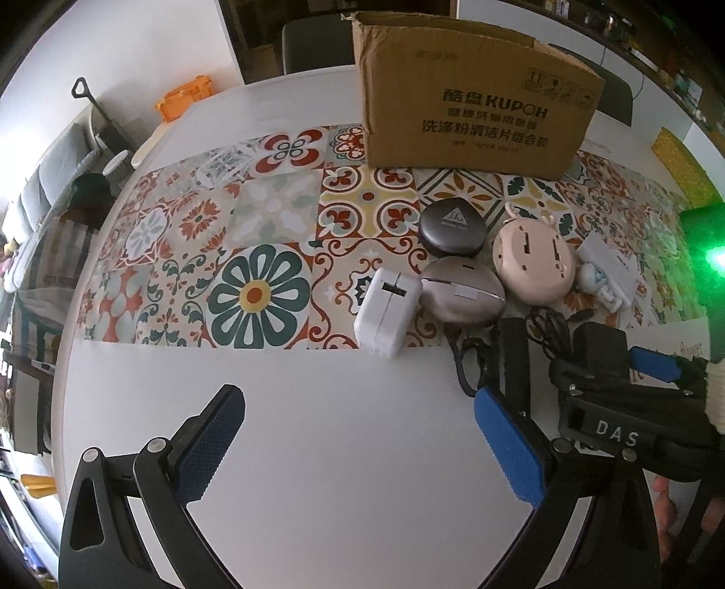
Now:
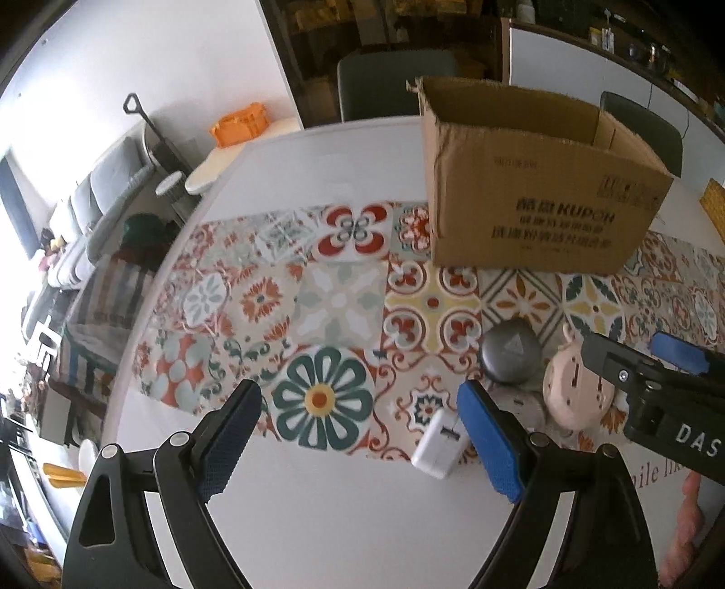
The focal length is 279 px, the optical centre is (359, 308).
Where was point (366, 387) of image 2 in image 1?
[302, 275]
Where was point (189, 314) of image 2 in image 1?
[131, 250]
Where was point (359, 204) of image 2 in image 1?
[295, 131]
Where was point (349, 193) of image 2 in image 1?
[286, 124]
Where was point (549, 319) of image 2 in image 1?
[492, 207]
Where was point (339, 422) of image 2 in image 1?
[275, 315]
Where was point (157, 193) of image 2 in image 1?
[104, 173]
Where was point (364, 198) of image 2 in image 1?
[301, 126]
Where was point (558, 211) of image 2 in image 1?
[486, 103]
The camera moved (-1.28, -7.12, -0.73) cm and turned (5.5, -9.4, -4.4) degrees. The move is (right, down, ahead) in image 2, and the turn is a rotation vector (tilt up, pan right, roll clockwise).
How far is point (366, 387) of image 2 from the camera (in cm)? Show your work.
In image 1: (302, 275)
Lens distortion: small
Corrected for the turn = (302, 275) rotated by (-5.5, 9.4, 4.4) degrees = (350, 300)
Disparity in y = 300 − 387 = -87 px
Pixels from centre = 300 − 308 = -8 px
Depth = (focal length × move down − pixels from centre × move ahead) ÷ disparity = (279 × (-7.12) − (-8) × (-0.73)) ÷ (-87) = (-1986.48 − 5.84) ÷ (-87) = -1992.32 ÷ (-87) = 22.9 cm
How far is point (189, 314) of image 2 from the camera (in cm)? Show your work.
In image 1: (131, 250)
Lens distortion: too large to triangulate
Estimated depth ≈ 30.4 cm
